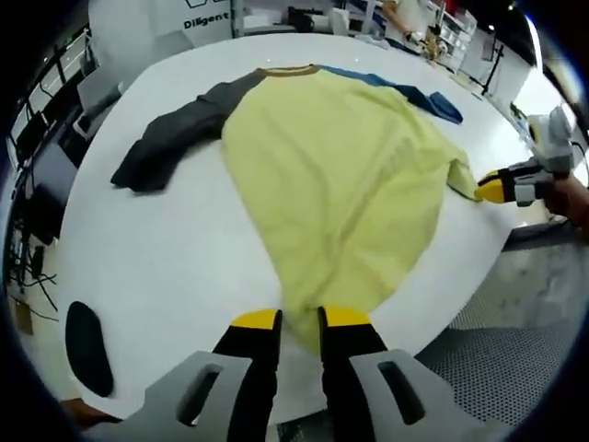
Measured in 3D, the distance from the surface at column 386, row 186 to the surface at column 383, row 78 is 376 mm.
From where the picture was taken, the surface at column 211, row 308 is about 119 mm away.
Weighing the surface at column 386, row 186 against the surface at column 383, row 78 for camera distance, the nearer is the surface at column 386, row 186.
From the viewpoint of this photo, the surface at column 188, row 98 is 255 mm away.
Between the surface at column 207, row 82 and the surface at column 229, row 180, the more distant from the lens is the surface at column 207, row 82.
The distance from the camera to the surface at column 301, row 259 is 140 mm.
Between the surface at column 211, row 308 and the surface at column 207, row 82, the distance is 399 mm.
The Euclidean distance from the surface at column 188, row 98 to the surface at column 229, row 180 measures 237 mm.
